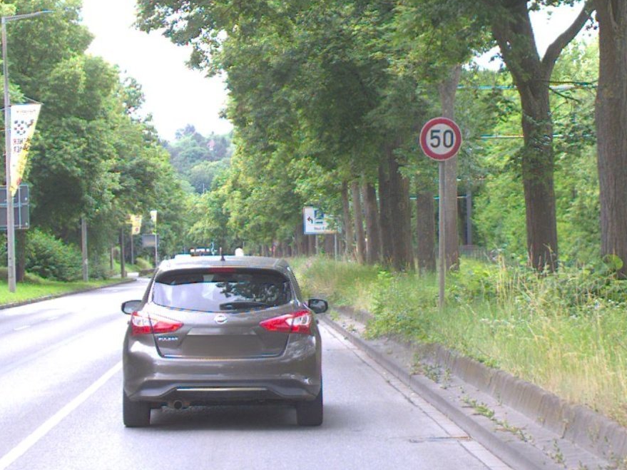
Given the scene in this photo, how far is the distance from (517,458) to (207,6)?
21.8 metres

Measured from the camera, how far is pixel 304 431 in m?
21.2

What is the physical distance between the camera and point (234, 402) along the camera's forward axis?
20375mm

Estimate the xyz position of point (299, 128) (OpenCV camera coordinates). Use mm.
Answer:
(-364, -2903, 66736)

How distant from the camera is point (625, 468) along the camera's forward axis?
1543 centimetres

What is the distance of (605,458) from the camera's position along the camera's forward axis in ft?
53.6

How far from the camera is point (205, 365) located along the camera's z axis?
20.4 metres

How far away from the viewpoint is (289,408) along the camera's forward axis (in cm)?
2122

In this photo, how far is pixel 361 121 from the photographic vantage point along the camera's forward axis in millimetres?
71975

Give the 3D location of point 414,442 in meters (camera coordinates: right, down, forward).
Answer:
(0.83, 1.70, 20.12)

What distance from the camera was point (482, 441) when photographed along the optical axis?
66.0 feet

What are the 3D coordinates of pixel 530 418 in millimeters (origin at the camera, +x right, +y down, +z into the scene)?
(1823, 1530, 20557)

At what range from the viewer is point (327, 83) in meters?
59.8
